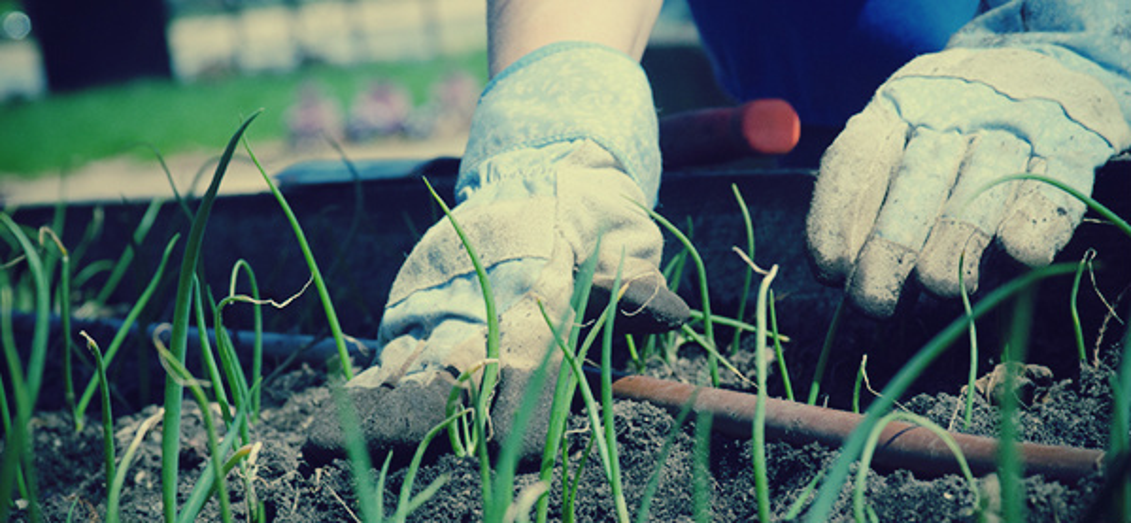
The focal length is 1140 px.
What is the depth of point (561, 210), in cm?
58.1
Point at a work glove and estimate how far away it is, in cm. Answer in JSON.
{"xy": [523, 244], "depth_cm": 56.0}
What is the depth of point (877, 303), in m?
0.55
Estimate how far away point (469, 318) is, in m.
0.55
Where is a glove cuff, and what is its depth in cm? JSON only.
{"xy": [565, 114], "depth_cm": 63.0}
